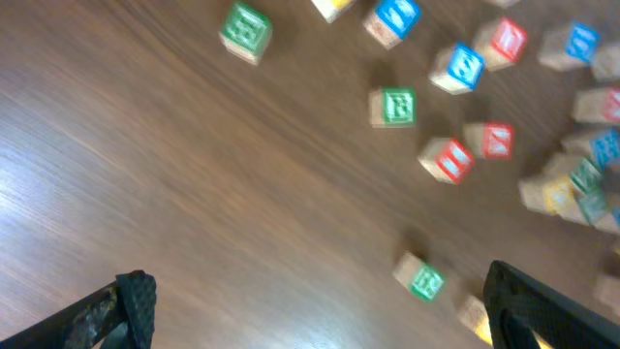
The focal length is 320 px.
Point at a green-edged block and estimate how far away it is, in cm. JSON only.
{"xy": [399, 100], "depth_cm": 27.8}
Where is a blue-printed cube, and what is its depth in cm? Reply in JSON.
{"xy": [459, 63], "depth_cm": 28.5}
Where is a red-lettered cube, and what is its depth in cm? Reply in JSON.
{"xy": [500, 40], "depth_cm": 29.0}
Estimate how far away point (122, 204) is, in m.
0.277
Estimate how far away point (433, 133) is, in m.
0.321
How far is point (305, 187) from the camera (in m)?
0.304
